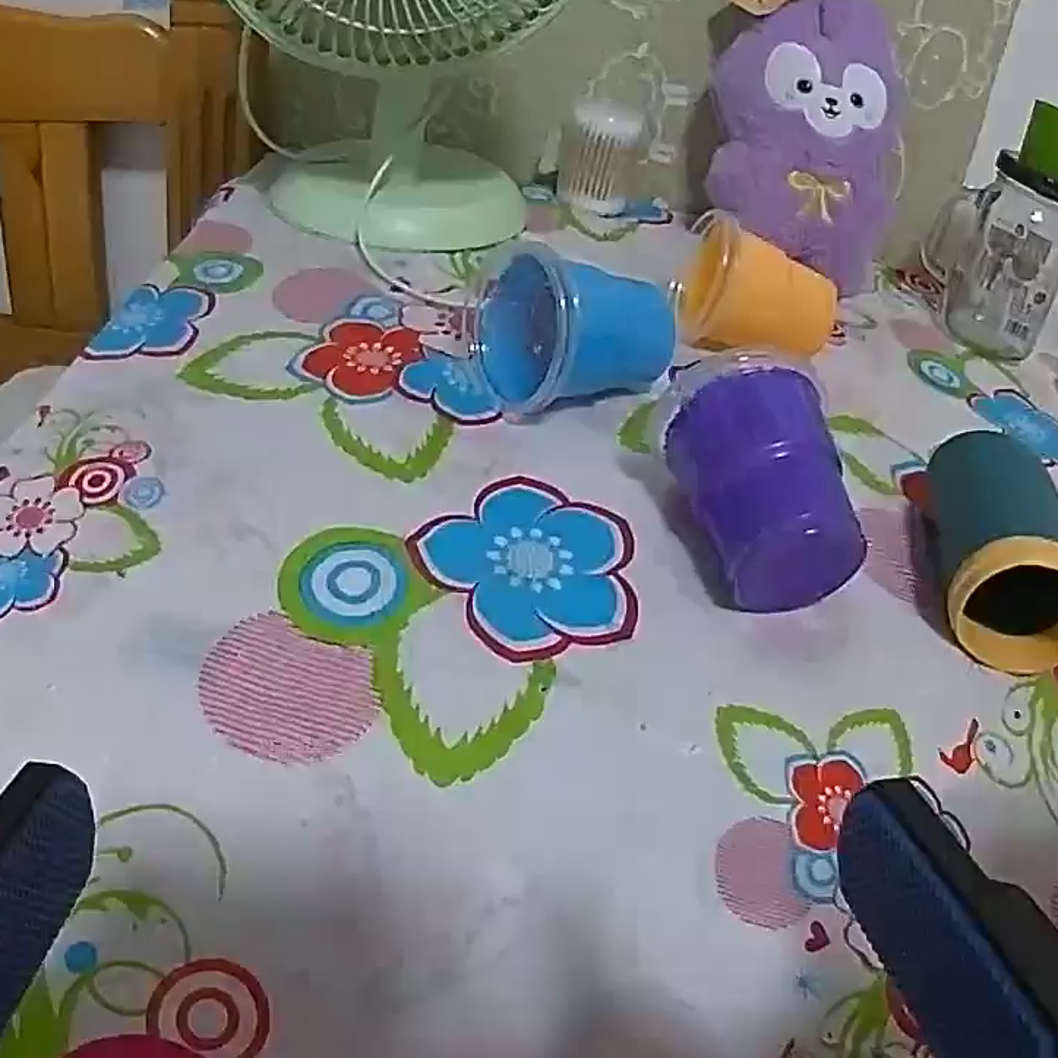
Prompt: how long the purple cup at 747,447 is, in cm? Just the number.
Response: 10.0

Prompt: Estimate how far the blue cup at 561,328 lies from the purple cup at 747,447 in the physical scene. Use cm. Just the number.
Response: 9.5

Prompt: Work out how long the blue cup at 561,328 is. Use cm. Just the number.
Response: 9.4

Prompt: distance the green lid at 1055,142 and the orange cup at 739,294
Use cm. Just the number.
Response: 28.8

